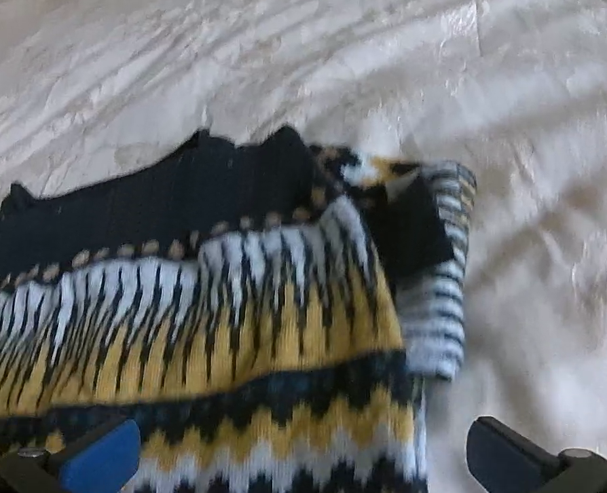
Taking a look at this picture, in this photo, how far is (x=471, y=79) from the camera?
0.310 m

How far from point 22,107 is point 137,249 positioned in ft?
1.225

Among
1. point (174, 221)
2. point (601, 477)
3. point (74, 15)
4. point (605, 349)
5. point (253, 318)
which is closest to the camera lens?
point (601, 477)

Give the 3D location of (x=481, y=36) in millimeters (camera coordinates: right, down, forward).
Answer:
(133, -163, 345)

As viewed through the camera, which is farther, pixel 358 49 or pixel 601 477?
pixel 358 49

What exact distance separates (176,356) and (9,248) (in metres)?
0.184

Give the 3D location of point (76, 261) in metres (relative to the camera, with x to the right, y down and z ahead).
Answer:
(-0.138, 0.007, 0.286)

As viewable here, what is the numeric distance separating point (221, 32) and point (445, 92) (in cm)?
25.7

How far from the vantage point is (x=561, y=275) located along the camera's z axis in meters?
0.202

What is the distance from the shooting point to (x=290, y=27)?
0.430 meters

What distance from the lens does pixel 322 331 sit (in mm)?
210

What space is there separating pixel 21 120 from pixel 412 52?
1.356 feet

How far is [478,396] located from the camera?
17.8cm

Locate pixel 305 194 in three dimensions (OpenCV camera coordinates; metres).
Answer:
(0.001, -0.028, 0.268)

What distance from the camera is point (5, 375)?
0.799 ft

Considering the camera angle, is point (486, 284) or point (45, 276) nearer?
point (486, 284)

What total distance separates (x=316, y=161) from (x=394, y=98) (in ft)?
0.247

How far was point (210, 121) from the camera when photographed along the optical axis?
1.164 ft

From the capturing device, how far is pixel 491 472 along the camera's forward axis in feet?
0.339

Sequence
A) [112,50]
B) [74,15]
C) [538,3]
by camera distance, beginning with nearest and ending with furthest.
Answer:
1. [538,3]
2. [112,50]
3. [74,15]

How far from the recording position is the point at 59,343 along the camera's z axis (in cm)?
24.8

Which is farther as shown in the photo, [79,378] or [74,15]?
[74,15]

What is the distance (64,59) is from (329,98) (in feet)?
1.414
